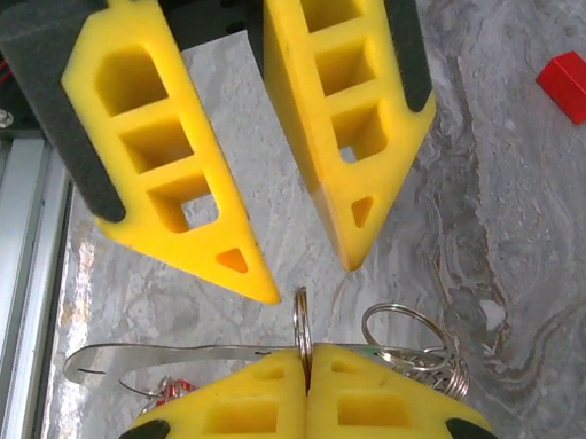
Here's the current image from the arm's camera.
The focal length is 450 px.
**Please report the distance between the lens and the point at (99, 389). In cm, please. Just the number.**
27.0

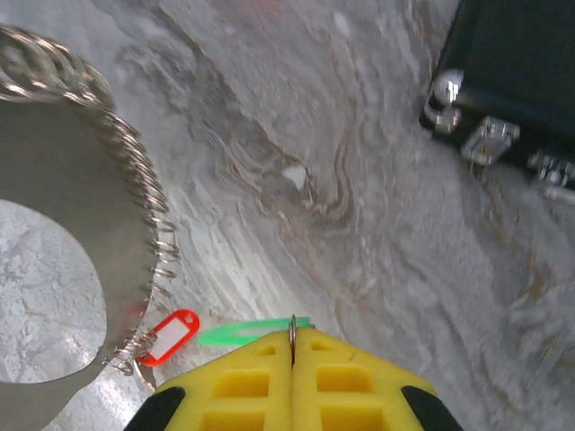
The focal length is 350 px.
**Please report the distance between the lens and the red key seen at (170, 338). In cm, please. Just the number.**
24.3

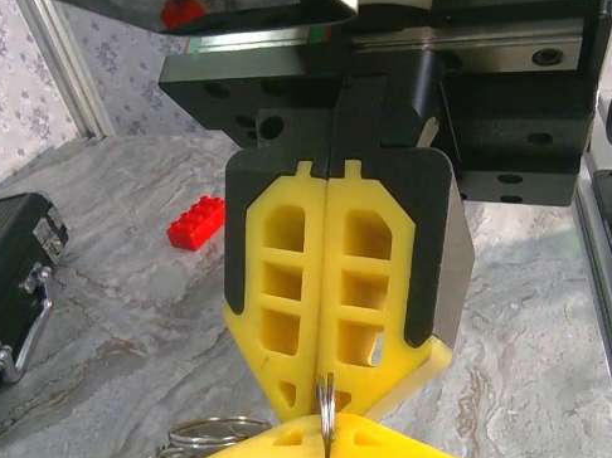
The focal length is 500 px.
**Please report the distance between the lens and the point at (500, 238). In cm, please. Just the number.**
42.1

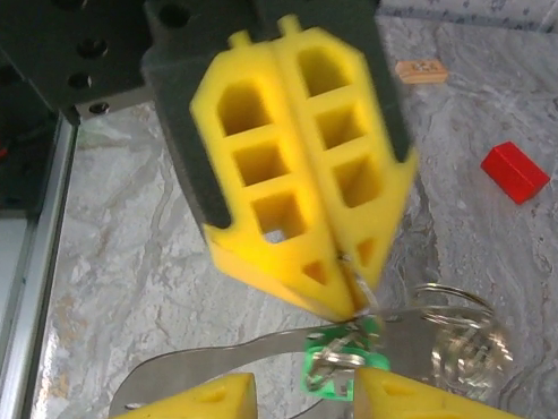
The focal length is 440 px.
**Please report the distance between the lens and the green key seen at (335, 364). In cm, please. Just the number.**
10.4

